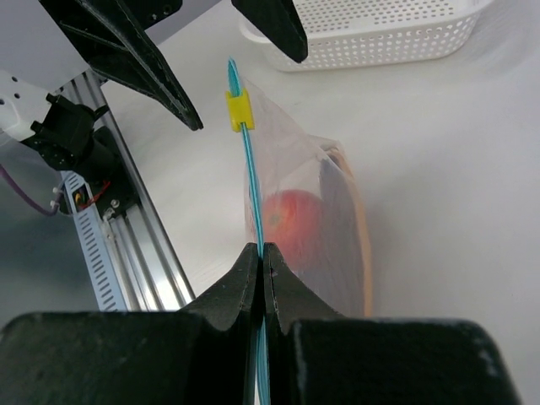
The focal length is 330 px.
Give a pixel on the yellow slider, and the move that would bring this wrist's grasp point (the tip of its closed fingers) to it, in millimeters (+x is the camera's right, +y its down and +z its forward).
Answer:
(239, 107), offset (-8, -58, -20)

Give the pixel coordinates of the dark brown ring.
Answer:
[337, 221]

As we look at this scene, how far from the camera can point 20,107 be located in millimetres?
409

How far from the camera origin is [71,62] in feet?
2.331

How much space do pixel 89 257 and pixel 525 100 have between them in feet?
2.115

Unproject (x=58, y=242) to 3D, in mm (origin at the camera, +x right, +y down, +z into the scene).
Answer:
(-352, 62, 545)

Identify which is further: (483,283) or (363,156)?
(363,156)

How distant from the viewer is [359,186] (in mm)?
428

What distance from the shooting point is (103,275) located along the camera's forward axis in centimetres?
49.0

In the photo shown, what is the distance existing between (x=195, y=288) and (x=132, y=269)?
0.111m

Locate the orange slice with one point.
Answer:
[365, 254]

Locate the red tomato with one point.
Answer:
(291, 218)

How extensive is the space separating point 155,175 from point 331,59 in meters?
0.330

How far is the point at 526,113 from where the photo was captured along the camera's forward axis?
1.319 feet

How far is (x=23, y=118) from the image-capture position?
1.348 feet

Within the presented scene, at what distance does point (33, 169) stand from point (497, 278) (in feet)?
2.563

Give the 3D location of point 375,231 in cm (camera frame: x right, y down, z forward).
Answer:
(12.7, 3.2, 39.8)

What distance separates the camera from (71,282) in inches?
19.82

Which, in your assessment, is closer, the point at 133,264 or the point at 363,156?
the point at 363,156

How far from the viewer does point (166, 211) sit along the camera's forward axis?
0.506 m

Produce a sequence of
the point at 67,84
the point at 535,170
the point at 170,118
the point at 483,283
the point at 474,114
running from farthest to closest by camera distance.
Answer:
1. the point at 67,84
2. the point at 170,118
3. the point at 474,114
4. the point at 535,170
5. the point at 483,283
